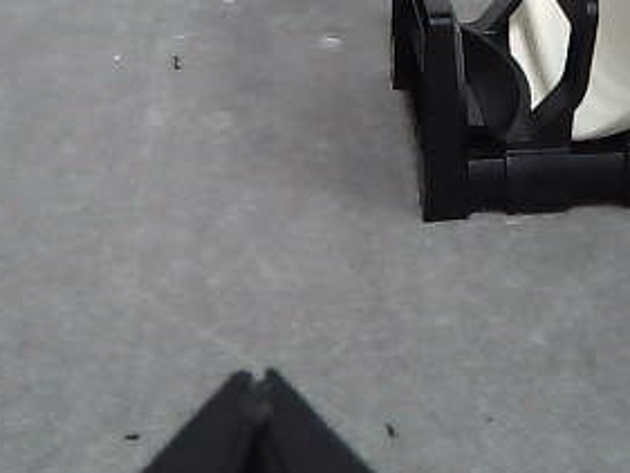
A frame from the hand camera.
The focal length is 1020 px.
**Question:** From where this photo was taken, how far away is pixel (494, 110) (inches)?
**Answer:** 15.5 inches

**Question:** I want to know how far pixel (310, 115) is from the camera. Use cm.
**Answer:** 43.2 centimeters

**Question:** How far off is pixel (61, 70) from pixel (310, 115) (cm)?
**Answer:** 13.0 centimeters

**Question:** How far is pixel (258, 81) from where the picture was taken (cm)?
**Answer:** 45.9 centimeters

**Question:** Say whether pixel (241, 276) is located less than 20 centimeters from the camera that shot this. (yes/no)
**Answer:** No

